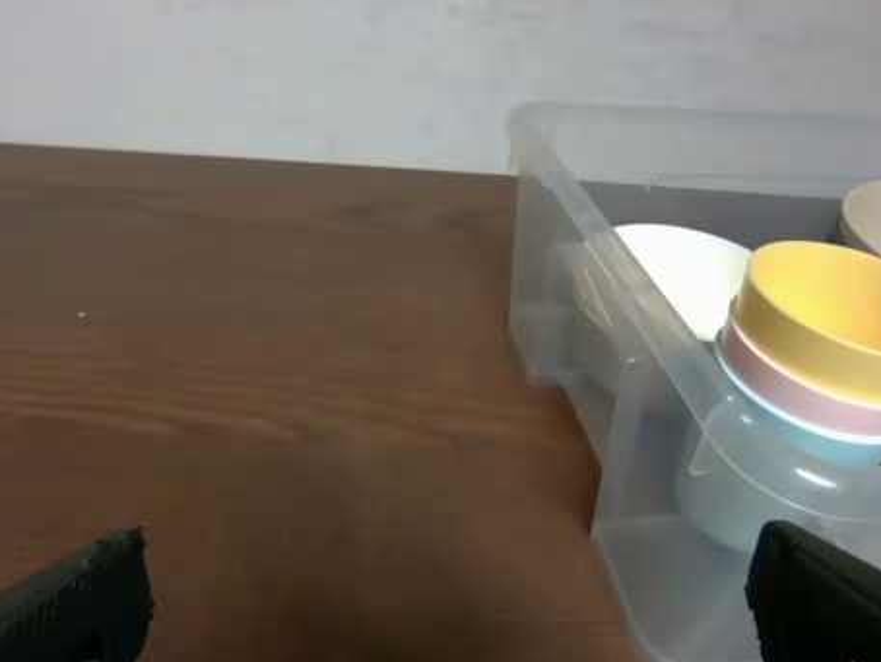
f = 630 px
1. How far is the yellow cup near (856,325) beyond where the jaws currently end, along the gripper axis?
That'd be 14.4 centimeters.
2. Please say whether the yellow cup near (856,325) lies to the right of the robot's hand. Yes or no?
Yes.
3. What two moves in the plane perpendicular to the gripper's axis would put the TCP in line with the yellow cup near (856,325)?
Move 15.9 centimeters to the right and 2.8 centimeters down.
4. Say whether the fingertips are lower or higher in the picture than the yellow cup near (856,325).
The fingertips are lower in the picture.
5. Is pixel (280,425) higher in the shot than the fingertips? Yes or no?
Yes.
